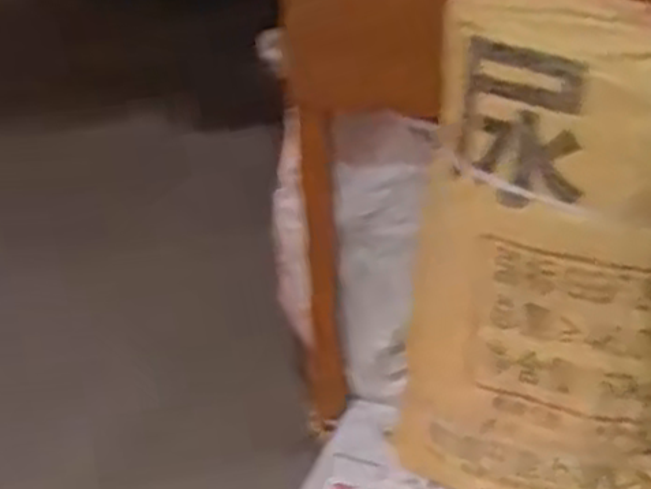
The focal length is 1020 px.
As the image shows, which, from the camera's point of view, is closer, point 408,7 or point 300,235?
point 408,7

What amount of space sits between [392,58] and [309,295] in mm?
378

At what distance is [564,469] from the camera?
113.4 centimetres

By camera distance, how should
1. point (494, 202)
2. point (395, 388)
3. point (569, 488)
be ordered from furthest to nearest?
point (395, 388), point (569, 488), point (494, 202)

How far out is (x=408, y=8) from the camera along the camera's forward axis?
107.8 cm

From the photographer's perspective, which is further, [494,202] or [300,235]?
[300,235]

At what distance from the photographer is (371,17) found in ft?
3.649

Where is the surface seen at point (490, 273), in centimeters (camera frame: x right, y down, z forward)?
(16.9, 3.0, 104.0)

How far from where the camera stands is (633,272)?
0.988 m

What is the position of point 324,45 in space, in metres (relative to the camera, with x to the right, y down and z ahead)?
(-0.001, -0.230, 1.180)

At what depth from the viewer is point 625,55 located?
906 mm

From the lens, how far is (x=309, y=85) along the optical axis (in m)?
1.237

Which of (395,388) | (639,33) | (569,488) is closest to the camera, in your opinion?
(639,33)

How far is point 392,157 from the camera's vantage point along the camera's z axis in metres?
1.212

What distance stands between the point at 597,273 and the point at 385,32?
13.88 inches

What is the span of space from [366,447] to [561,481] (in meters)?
0.244

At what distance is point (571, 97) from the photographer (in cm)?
92.8

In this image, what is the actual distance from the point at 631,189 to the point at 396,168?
1.120ft

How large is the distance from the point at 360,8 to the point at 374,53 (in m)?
0.073

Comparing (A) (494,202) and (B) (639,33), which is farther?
(A) (494,202)

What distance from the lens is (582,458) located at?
112.1 centimetres

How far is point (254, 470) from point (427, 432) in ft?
1.157

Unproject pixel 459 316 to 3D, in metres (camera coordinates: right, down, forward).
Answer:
(0.143, 0.076, 1.087)
